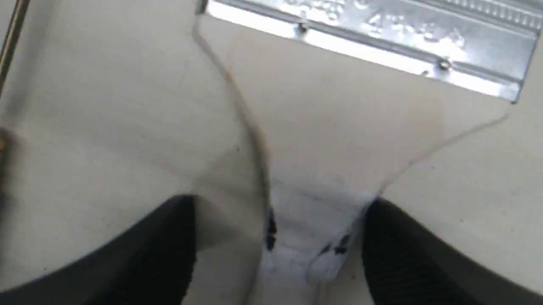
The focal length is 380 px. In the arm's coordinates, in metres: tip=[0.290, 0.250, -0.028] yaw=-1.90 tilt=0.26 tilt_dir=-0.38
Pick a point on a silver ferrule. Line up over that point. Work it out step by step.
Silver ferrule: pixel (382, 46)
Going straight down, the gripper lands at: (278, 226)
Offset right in the picture ≈ 0.028 m
Offset up in the picture ≈ 0.056 m
Picture right, in the arm's axes = (cos(yaw), sin(yaw)) = (cos(-1.90), sin(-1.90)) = (-0.323, -0.946)
Picture up, in the arm's axes = (-sin(yaw), cos(yaw)) = (0.946, -0.323)
Move = offset right × picture right + offset up × picture up = 0.028 × (-0.323, -0.946) + 0.056 × (0.946, -0.323) = (0.044, -0.045) m
Target = tip + move = (0.290, 0.250) + (0.044, -0.045) = (0.334, 0.205) m
Length of the move = √(0.044² + (-0.045)²) = 0.063 m
Lined up before moving (within 0.02 m)? 0.063 ≥ 0.02, so no
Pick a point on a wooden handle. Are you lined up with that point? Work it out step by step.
Wooden handle: pixel (297, 237)
Going straight down, the gripper lands at: (278, 226)
Offset right in the picture ≈ 0.006 m
Offset up in the picture ≈ -0.001 m
Picture right, in the arm's axes = (cos(yaw), sin(yaw)) = (cos(-1.90), sin(-1.90)) = (-0.323, -0.946)
Picture up, in the arm's axes = (-sin(yaw), cos(yaw)) = (0.946, -0.323)
Move = offset right × picture right + offset up × picture up = 0.006 × (-0.323, -0.946) + (-0.001) × (0.946, -0.323) = (-0.003, -0.005) m
Target = tip + move = (0.290, 0.250) + (-0.003, -0.005) = (0.287, 0.245) m
Length of the move = √((-0.003)² + (-0.005)²) = 0.006 m
Lined up (within 0.02 m)? 0.006 < 0.02, so yes
